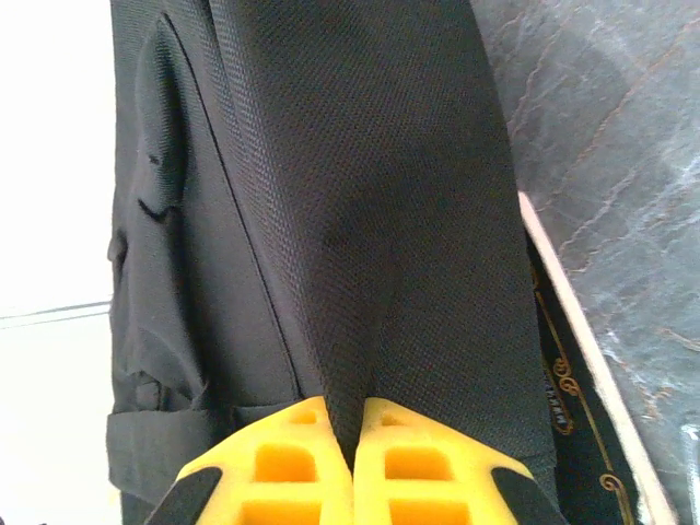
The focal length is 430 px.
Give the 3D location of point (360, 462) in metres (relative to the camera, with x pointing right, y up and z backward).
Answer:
(0.001, -0.031, -0.065)

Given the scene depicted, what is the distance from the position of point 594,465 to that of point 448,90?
0.452 feet

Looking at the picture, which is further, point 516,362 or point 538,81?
point 538,81

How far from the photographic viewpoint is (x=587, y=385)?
0.15 meters

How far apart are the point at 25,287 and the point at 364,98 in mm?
793

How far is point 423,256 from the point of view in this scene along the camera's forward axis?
11.3cm

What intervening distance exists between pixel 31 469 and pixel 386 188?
0.83 meters

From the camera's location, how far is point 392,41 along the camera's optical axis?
0.12 m

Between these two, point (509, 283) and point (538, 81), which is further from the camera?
point (538, 81)

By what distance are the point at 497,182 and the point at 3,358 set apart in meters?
0.88

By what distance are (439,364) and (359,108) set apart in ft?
0.22

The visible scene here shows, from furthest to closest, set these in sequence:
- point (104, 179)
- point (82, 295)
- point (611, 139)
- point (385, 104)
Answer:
point (82, 295)
point (104, 179)
point (611, 139)
point (385, 104)

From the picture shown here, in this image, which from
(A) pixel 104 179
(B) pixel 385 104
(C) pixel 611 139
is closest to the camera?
(B) pixel 385 104

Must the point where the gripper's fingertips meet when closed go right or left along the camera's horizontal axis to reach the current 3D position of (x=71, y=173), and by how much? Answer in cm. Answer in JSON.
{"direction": "left", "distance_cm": 33.8}

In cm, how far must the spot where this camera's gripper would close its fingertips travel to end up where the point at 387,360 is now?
1.7

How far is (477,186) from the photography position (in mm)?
126

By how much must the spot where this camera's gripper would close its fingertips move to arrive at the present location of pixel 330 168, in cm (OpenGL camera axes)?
(-0.6, 5.5, -0.2)

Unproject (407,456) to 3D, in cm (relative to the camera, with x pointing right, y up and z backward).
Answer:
(0.9, -3.3, -7.1)

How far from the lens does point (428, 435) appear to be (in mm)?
73

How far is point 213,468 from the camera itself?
0.208ft

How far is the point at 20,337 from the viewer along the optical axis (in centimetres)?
73.4

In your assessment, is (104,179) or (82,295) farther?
(82,295)

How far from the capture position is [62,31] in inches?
14.19

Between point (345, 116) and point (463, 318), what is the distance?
0.06 m

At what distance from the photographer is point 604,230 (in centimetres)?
15.2

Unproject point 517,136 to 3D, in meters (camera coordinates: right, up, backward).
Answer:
(0.067, 0.050, -0.175)

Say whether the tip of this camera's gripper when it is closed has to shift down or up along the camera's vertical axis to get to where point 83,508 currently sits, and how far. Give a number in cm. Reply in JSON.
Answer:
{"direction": "down", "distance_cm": 36.0}
